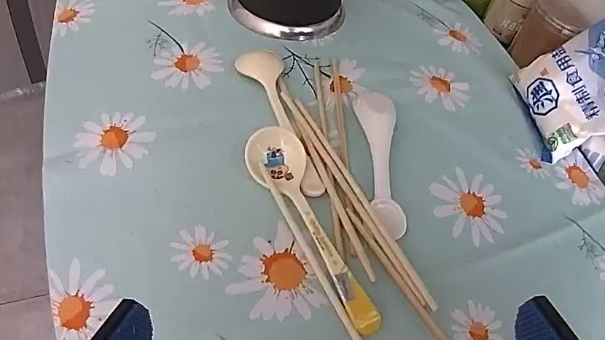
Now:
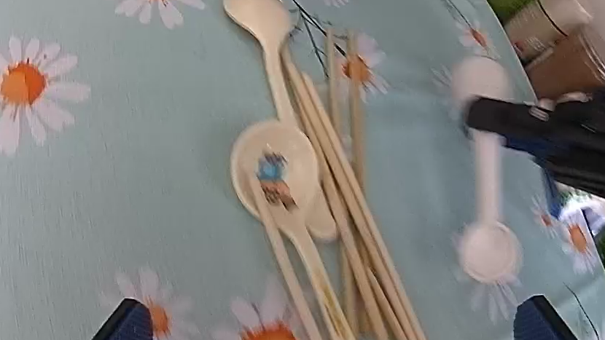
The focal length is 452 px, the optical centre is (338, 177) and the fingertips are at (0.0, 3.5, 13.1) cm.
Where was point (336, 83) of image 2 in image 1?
[323, 98]
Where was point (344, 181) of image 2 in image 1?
[327, 156]
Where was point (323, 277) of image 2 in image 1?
[313, 220]
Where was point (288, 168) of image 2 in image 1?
[285, 155]
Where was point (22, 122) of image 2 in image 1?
[116, 158]
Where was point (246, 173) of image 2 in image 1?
[255, 162]
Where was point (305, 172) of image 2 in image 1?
[296, 154]
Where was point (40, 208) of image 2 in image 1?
[133, 201]
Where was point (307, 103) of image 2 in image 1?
[297, 113]
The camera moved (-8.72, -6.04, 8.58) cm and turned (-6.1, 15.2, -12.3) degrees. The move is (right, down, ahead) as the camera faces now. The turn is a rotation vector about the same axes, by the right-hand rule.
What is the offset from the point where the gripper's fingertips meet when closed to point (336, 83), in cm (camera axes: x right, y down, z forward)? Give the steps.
Same point in image 1: (323, 98)
Lens distortion: small
Corrected for the turn = (323, 98) rotated by (6.1, -15.2, 12.3) degrees = (222, 28)
Shift in x = 222 - 336 = -114 px
Pixels from centre = 222 - 338 = -116 px
Depth = (focal length * move right - pixels from centre * move ahead) / shift = (452 * (-8.72) - (-116) * 8.58) / (-114) = (-3941.44 - (-995.28)) / (-114) = -2946.16 / (-114) = 25.8 cm
Right of the camera = (x - centre x) * depth / focal length = (336 - 338) * 25.8 / 452 = -0.1 cm
Down from the camera = (y - centre y) * depth / focal length = (83 - 177) * 25.8 / 452 = -5.4 cm
From the fingertips = (right, down, depth) - fingertips = (-0.1, -5.4, 25.8) - (0.0, 3.5, 13.1) = (-0.1, -8.9, 12.7) cm
Between the fingers? no
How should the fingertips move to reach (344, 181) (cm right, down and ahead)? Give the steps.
Same point in image 1: (327, 156)
Lens distortion: small
Corrected for the turn = (327, 156) rotated by (6.1, -15.2, 12.3) degrees = (214, 90)
Shift in x = 214 - 344 = -130 px
Pixels from centre = 214 - 338 = -124 px
Depth = (focal length * move right - pixels from centre * move ahead) / shift = (452 * (-8.72) - (-124) * 8.58) / (-130) = (-3941.44 - (-1063.92)) / (-130) = -2877.52 / (-130) = 22.1 cm
Right of the camera = (x - centre x) * depth / focal length = (344 - 338) * 22.1 / 452 = 0.3 cm
Down from the camera = (y - centre y) * depth / focal length = (181 - 177) * 22.1 / 452 = 0.2 cm
From the fingertips = (right, down, depth) - fingertips = (0.3, 0.2, 22.1) - (0.0, 3.5, 13.1) = (0.3, -3.3, 9.0) cm
Between the fingers? no
